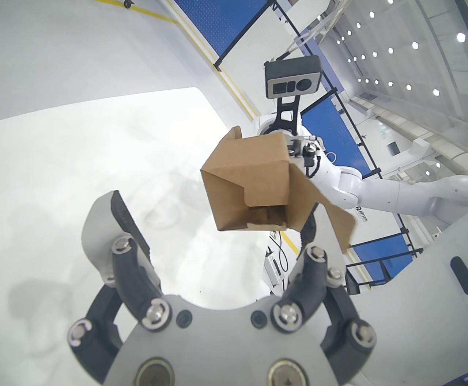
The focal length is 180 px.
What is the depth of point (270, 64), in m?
0.212
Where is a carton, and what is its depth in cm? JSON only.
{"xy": [254, 188], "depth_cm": 16.2}
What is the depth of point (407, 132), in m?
4.142
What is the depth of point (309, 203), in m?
0.136
